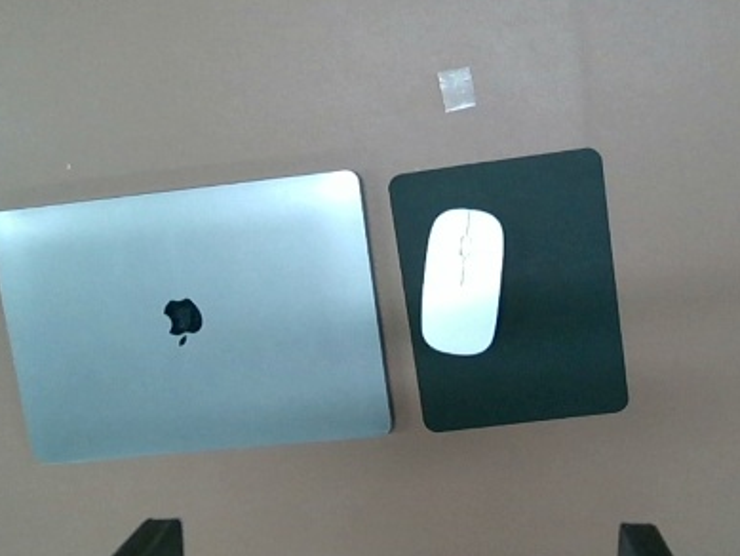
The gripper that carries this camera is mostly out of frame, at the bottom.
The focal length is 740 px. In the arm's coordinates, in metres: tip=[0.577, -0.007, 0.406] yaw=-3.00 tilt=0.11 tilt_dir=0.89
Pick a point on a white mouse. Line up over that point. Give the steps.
White mouse: at (463, 280)
Going straight down, the gripper lands at: (478, 258)
Offset right in the picture: about -0.011 m
Offset up in the picture: about -0.017 m
Picture right, in the arm's axes = (cos(yaw), sin(yaw)) = (cos(-3.00), sin(-3.00)) = (-0.990, -0.141)
Picture up, in the arm's axes = (-sin(yaw), cos(yaw)) = (0.141, -0.990)
Move = offset right * picture right + offset up * picture up = -0.011 * (-0.990, -0.141) + (-0.017) * (0.141, -0.990) = (0.008, 0.018) m
Target = tip + move = (0.577, -0.007) + (0.008, 0.018) = (0.585, 0.011) m
Length of the move = sqrt(0.008^2 + 0.018^2) = 0.01970 m
Already lined up (within 0.02 m)? 0.01970 < 0.02, so yes
